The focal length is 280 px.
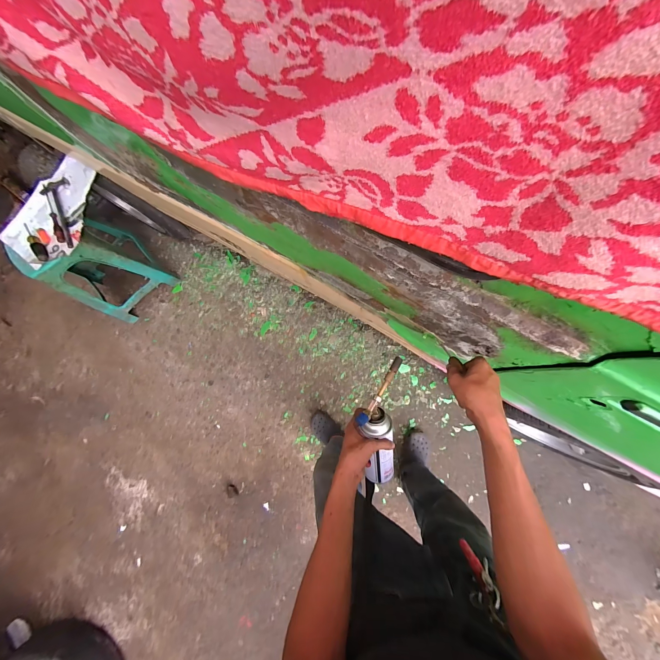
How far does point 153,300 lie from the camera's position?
4.617ft

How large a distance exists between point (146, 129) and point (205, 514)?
4.607ft

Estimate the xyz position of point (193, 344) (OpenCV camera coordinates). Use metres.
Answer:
(-0.647, 0.069, 1.344)

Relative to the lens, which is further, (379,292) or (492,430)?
(379,292)

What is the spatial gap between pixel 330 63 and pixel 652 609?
76.94 inches

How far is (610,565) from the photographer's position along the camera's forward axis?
3.572ft

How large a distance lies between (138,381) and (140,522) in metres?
0.635

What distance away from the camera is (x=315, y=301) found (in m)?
1.329

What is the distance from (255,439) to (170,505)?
48.7 cm

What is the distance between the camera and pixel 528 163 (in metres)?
0.199

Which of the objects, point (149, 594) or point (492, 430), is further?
point (149, 594)

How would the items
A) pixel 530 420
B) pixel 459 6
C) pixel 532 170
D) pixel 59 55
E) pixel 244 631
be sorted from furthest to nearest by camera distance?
pixel 244 631 > pixel 530 420 > pixel 59 55 > pixel 532 170 > pixel 459 6

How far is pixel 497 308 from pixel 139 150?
68.7 cm

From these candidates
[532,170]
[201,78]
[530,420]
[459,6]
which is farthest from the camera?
[530,420]

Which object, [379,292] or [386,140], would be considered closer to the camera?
[386,140]

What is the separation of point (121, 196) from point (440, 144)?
1.267m

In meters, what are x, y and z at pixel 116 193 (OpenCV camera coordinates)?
(-0.794, -0.508, 1.059)

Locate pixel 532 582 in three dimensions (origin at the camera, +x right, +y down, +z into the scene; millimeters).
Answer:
(219, 272, 306)

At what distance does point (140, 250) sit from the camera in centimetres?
137.1

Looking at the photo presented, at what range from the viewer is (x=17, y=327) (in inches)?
58.48

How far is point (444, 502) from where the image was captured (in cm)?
76.2

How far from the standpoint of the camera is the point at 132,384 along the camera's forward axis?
1.349m

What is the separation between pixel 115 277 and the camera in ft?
4.853
